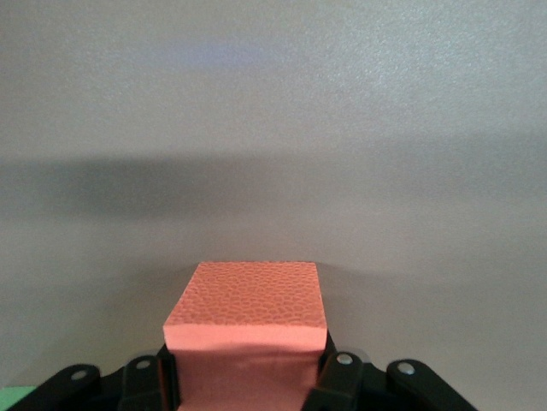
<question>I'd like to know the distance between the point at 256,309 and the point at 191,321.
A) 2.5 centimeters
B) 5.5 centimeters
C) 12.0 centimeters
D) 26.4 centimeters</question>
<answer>A) 2.5 centimeters</answer>
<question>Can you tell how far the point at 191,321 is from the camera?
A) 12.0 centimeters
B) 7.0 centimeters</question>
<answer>A) 12.0 centimeters</answer>
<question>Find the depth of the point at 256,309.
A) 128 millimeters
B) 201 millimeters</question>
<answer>A) 128 millimeters</answer>
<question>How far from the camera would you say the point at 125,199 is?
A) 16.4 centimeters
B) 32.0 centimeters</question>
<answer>A) 16.4 centimeters</answer>
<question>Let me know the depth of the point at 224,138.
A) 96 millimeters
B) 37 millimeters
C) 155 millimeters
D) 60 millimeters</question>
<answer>C) 155 millimeters</answer>
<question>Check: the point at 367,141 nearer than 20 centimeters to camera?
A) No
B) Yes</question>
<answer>B) Yes</answer>
